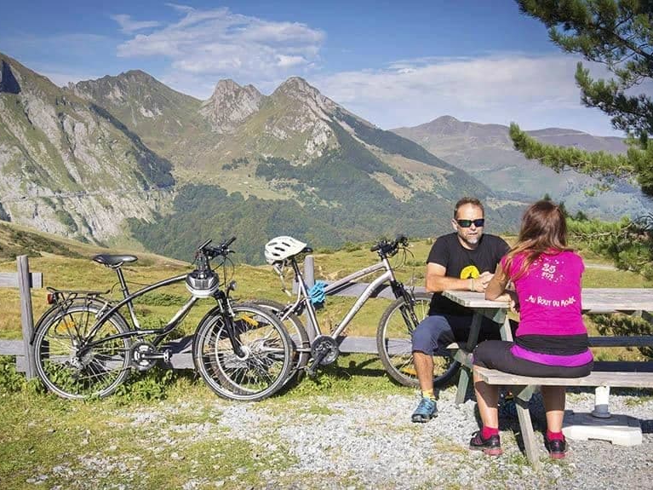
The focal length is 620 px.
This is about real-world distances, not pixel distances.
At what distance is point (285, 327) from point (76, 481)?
2791 millimetres

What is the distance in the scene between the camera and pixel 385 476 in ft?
17.1

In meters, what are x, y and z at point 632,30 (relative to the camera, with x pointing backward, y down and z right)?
(-11.13, -3.84, 5.49)

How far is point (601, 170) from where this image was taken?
10.8 meters

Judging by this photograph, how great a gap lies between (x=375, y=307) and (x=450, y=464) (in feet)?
51.9

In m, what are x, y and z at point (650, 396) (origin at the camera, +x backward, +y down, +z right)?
(-7.16, 1.75, 3.73)

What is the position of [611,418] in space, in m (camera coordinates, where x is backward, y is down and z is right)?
(-6.28, 1.75, 2.88)

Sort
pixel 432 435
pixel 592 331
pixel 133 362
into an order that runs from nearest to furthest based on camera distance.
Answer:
pixel 432 435
pixel 133 362
pixel 592 331

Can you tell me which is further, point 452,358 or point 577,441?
point 452,358

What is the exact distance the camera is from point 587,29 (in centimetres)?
1163

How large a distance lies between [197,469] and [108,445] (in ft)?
3.71

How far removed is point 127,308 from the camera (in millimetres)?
7635

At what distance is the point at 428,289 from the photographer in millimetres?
6450

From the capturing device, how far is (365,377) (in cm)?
800

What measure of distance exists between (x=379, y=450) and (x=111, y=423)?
288 cm

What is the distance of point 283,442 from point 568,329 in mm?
2817

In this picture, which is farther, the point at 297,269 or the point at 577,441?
the point at 297,269

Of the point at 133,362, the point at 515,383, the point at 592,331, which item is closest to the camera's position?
the point at 515,383

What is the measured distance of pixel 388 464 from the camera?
5453mm

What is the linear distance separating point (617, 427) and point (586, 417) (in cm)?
41

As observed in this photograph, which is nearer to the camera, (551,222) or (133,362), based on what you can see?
(551,222)

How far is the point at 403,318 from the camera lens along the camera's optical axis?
25.0ft

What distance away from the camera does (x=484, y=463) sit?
213 inches
